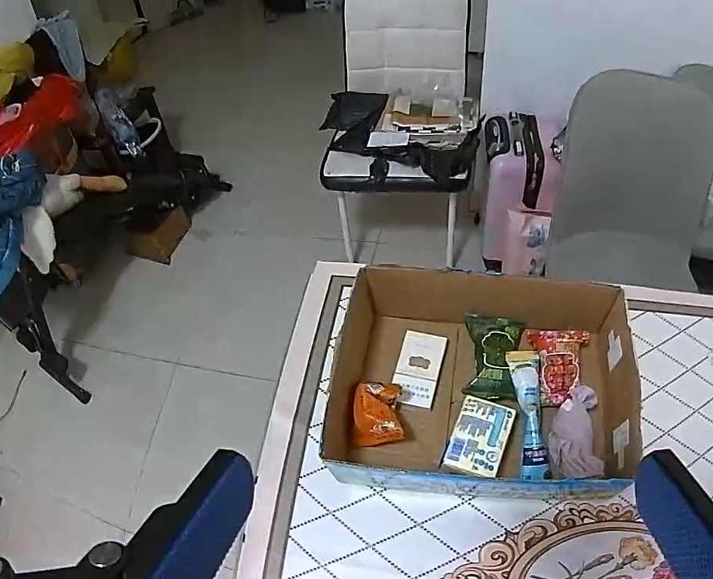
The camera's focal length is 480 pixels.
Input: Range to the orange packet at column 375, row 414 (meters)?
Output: about 0.547 meters
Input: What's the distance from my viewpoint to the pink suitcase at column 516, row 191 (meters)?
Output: about 1.277 meters
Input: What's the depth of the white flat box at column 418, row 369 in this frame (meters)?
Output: about 0.612 meters
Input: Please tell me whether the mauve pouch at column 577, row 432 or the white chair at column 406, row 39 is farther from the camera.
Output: the white chair
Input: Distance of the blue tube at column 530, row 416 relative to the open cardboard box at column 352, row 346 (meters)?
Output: about 0.233 meters
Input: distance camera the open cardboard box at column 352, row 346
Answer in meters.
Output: about 0.587 meters
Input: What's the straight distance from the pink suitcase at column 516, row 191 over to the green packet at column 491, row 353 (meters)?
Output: about 0.835 meters
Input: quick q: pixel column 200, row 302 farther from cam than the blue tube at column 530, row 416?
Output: yes
